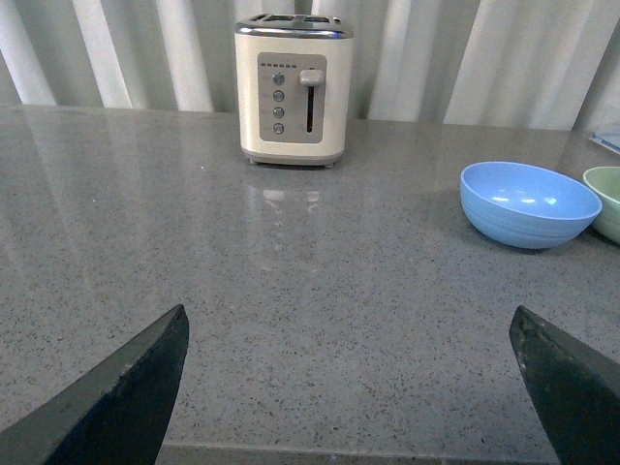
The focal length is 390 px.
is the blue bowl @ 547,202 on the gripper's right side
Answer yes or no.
Yes.

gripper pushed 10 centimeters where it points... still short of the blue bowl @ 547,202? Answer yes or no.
Yes.

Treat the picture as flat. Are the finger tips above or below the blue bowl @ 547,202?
Below.

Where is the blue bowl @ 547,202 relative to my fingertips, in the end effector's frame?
25.8 centimeters right, 11.1 centimeters down, 31.3 centimeters forward.

